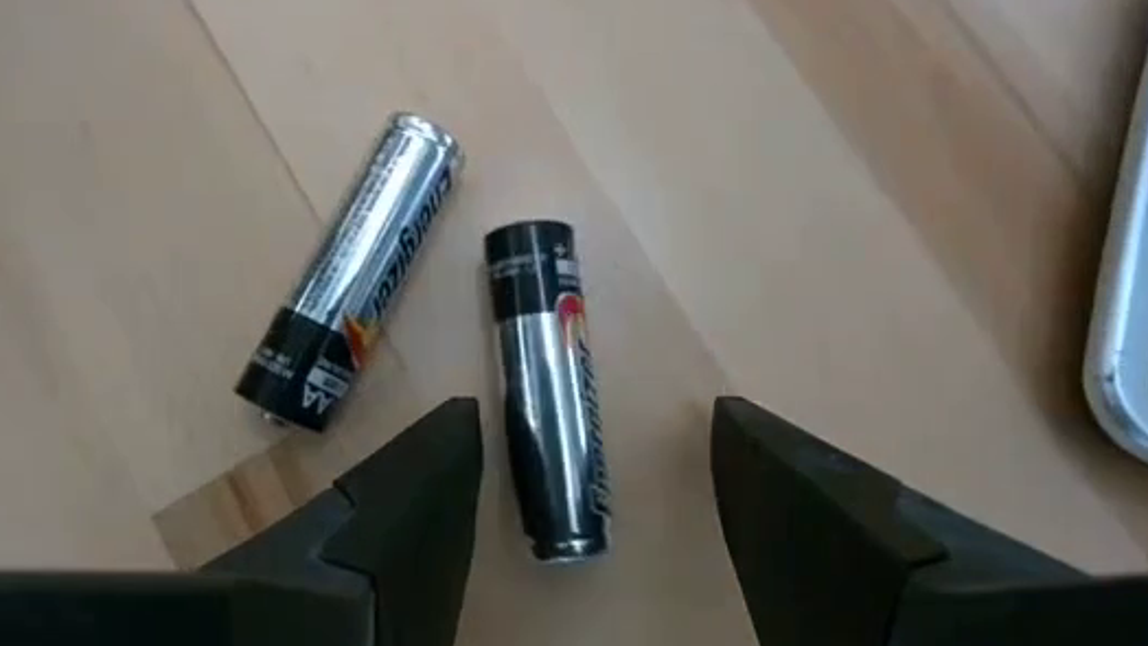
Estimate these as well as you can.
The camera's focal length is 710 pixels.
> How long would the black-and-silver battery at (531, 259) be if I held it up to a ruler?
1.9 inches
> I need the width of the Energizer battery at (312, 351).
0.5 inches
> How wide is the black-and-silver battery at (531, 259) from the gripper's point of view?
0.5 inches
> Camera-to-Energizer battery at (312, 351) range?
3.8 inches
